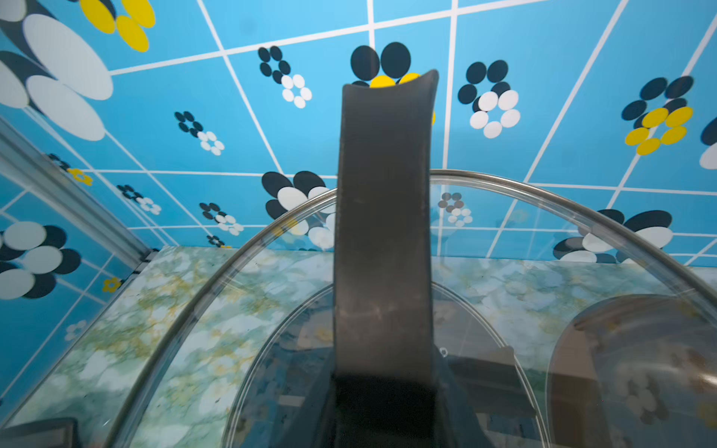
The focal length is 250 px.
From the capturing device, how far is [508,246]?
44.2 centimetres

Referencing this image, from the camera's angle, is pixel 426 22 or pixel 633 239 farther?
pixel 426 22

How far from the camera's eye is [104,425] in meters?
0.346

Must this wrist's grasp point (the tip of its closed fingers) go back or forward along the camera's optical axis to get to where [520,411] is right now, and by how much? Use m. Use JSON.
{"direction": "forward", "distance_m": 0.118}

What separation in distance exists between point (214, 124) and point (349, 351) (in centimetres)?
40.9

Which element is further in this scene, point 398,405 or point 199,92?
point 199,92

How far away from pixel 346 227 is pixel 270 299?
0.430 meters

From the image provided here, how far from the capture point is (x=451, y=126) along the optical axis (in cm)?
32.3

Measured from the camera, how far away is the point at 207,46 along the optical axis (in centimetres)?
30.0

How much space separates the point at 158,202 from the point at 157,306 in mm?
189

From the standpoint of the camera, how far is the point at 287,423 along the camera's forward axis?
244 mm

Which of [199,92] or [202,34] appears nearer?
[202,34]

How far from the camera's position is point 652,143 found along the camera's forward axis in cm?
30.1

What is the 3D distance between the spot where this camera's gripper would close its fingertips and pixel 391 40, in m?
0.292

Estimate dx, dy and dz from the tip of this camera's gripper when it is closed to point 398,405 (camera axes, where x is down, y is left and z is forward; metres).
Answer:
(-0.001, -0.007, -0.024)

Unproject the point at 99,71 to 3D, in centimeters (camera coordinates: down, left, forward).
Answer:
(-18.7, 37.3, 34.1)

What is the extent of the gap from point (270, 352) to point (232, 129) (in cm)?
29.8

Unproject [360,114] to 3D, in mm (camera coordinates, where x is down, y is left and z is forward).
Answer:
(-36, 4, 92)

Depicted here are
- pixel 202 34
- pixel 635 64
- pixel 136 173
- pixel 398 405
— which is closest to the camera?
pixel 398 405

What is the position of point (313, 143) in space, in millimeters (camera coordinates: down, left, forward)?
(-104, 87, 368)

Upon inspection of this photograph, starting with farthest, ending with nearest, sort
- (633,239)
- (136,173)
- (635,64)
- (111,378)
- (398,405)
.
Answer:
(136,173) → (111,378) → (635,64) → (633,239) → (398,405)

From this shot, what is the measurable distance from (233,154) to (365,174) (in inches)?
15.50

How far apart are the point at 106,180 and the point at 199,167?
0.719 feet

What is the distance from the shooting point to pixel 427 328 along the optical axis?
0.239ft

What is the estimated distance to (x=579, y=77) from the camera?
0.269 metres

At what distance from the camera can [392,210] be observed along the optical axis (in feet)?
0.264

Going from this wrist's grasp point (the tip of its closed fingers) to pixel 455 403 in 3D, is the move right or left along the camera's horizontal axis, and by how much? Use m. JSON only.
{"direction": "right", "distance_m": 0.020}
